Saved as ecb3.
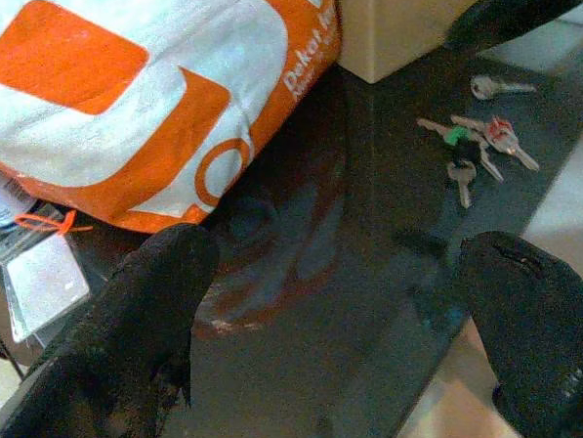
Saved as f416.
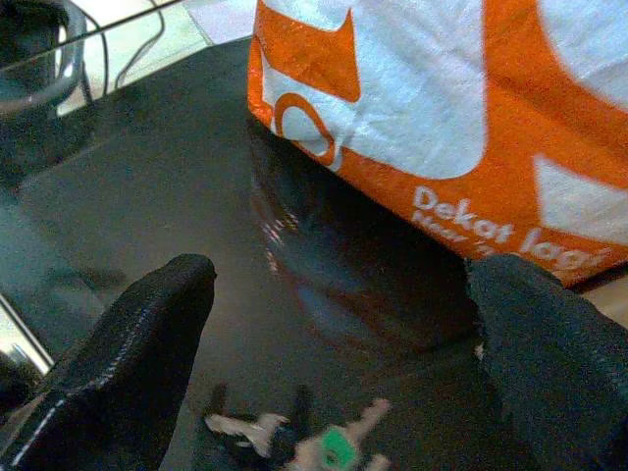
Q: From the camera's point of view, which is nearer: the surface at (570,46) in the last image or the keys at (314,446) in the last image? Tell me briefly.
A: The surface at (570,46) in the last image.
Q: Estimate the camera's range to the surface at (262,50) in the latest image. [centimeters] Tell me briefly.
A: It's roughly 24.9 cm from the lens.
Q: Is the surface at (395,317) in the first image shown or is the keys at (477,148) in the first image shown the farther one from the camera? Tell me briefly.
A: The keys at (477,148) in the first image shown is more distant.
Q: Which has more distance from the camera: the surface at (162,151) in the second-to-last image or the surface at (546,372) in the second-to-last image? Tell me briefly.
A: The more distant is the surface at (162,151) in the second-to-last image.
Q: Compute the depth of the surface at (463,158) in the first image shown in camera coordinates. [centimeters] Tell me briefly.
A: Approximately 32.3 cm.
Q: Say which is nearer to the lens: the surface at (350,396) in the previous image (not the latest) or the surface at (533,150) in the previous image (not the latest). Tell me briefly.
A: It looks like the surface at (350,396) in the previous image (not the latest) is nearer.
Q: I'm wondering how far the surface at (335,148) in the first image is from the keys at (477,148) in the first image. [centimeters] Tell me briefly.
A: Best guess: 11.9 cm.
